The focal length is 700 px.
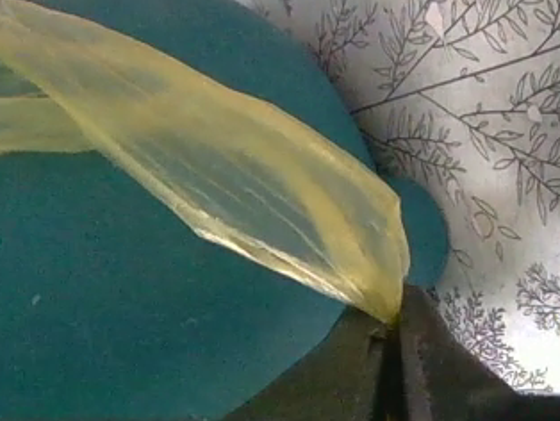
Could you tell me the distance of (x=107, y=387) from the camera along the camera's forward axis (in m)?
0.137

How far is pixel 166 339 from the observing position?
0.472 ft

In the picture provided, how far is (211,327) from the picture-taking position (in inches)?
5.89

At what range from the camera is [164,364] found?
0.143 metres

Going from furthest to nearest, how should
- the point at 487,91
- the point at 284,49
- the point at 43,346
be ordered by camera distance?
the point at 284,49 → the point at 487,91 → the point at 43,346

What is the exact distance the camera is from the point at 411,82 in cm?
19.8

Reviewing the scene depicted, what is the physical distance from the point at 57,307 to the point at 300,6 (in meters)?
0.148

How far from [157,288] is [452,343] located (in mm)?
65

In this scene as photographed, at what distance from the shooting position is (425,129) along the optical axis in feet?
0.645

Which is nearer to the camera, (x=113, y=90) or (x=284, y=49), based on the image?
(x=113, y=90)

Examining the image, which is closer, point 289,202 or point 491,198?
point 289,202

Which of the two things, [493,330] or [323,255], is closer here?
[323,255]

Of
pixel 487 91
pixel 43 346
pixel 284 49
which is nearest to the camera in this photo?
pixel 43 346

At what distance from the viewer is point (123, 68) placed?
0.477ft

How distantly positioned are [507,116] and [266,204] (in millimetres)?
68

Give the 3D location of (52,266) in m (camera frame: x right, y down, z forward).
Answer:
(-0.041, 0.010, 0.135)

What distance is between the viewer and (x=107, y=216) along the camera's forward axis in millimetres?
142

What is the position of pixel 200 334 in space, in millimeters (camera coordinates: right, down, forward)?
(-16, 26, 148)

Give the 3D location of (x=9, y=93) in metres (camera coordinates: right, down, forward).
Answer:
(-0.050, -0.022, 0.139)

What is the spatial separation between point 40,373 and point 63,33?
6.7 centimetres

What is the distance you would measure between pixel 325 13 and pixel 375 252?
4.62 inches

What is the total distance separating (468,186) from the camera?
18.6cm
